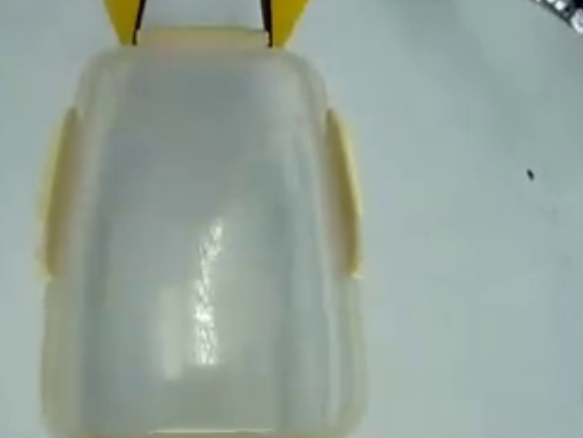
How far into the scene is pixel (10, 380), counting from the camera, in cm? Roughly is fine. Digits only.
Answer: 16
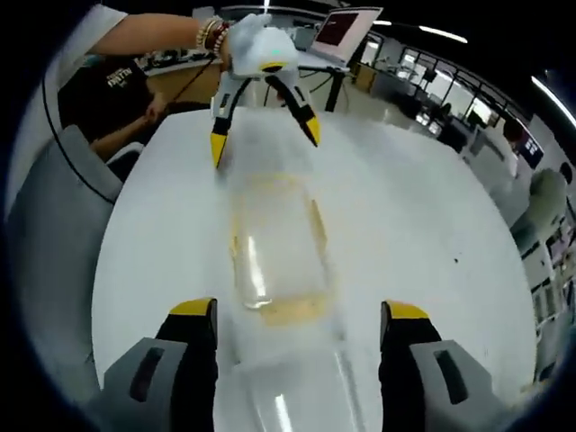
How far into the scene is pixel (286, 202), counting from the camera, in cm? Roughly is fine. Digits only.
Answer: 27
